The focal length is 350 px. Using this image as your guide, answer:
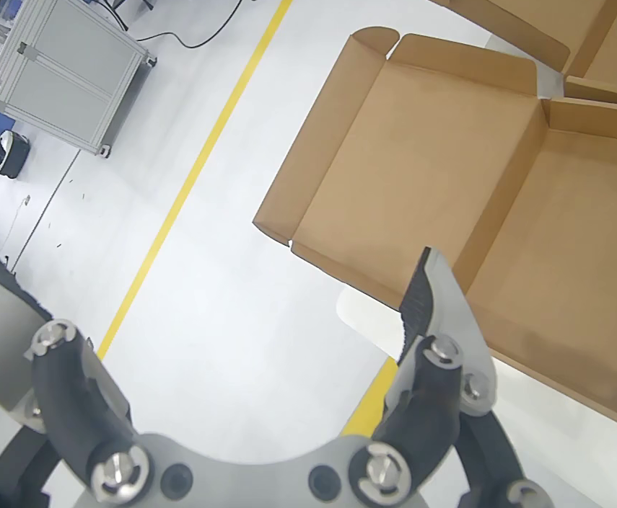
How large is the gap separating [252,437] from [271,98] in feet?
4.79

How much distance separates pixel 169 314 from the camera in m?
1.64

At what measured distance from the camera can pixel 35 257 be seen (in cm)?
255.9

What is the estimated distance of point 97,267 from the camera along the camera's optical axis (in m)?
2.04

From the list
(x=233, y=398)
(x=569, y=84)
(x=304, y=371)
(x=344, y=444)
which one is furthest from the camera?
(x=233, y=398)

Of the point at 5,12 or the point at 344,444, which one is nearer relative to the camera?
the point at 344,444

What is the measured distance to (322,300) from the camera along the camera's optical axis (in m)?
1.25

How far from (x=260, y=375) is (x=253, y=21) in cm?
183.0

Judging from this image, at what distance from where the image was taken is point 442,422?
7.9cm

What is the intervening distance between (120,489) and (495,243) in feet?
1.71

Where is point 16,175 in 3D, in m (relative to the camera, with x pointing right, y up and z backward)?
(-3.172, 0.855, -3.218)

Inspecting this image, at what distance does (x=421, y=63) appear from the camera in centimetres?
48.4

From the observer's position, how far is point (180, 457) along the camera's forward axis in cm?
6.2

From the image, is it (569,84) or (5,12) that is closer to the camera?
(569,84)

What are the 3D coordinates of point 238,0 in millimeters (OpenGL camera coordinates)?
(-402, 1521, -1919)

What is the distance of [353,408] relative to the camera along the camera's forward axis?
111.4 cm

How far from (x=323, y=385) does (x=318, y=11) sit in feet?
5.36

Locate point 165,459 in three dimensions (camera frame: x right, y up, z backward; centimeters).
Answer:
(-2.6, -3.8, -6.2)

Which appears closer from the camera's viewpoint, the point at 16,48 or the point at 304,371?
the point at 304,371

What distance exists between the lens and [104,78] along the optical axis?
2.11 m

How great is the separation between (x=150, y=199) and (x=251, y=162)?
0.76m

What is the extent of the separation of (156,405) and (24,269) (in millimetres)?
2120

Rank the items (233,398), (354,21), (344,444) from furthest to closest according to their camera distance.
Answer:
(354,21), (233,398), (344,444)
